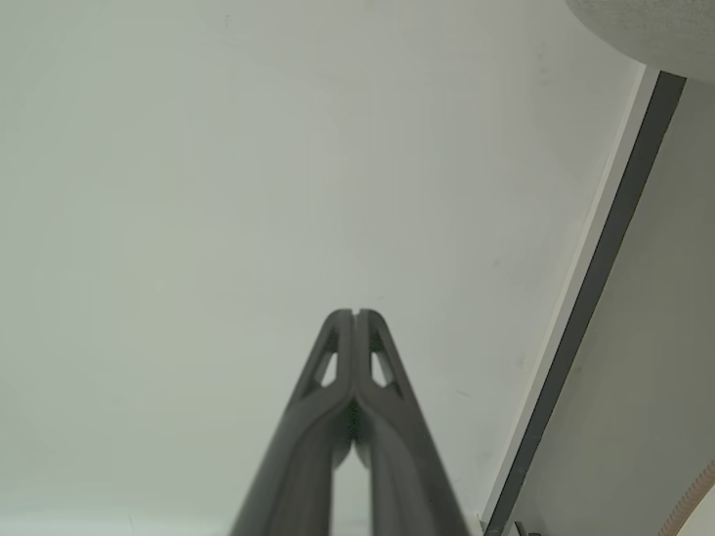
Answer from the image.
Point (233, 118) is at a depth of 646 mm.
In this photo, of point (597, 85) and point (600, 283), the more distant one is point (600, 283).
Ranking point (24, 68) and point (45, 226) by depth, the farther comes out as point (45, 226).
The estimated distance from point (1, 259) to point (597, 85) is 899 mm.
Measured from the camera, point (474, 154) is 690 mm away.
